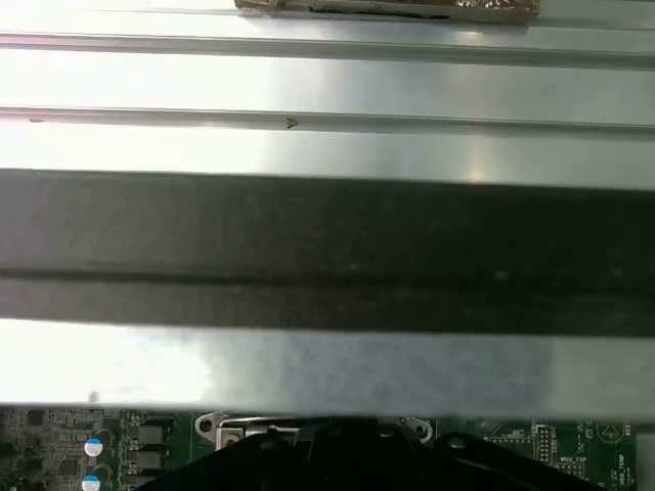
Depth comparison of the surface at <563, 119> and the surface at <571, 435>: the farther is the surface at <563, 119>.
Depth comparison of the surface at <593, 435> and the surface at <614, 49>: the farther is the surface at <614, 49>.
Depth comparison of the surface at <333, 96> and the surface at <151, 472>: the farther is the surface at <333, 96>.
The actual distance between the surface at <614, 49> and the surface at <551, 169> is close to 2.9 in.
The distance between the lens and the surface at <551, 169> is 8.5 in.
The distance of the surface at <563, 119> from the surface at <571, 435> is about 6.2 in.
The segment joining the surface at <151, 472> and the surface at <333, 96> has a length of 7.7 in.
